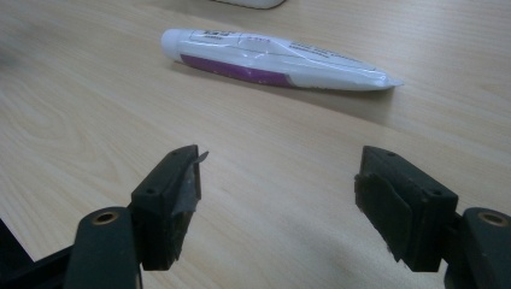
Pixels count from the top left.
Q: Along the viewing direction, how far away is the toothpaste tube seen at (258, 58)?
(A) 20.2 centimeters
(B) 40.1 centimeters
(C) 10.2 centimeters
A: (A) 20.2 centimeters
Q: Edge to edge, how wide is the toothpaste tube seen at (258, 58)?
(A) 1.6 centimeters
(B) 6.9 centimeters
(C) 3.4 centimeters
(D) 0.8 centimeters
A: (C) 3.4 centimeters
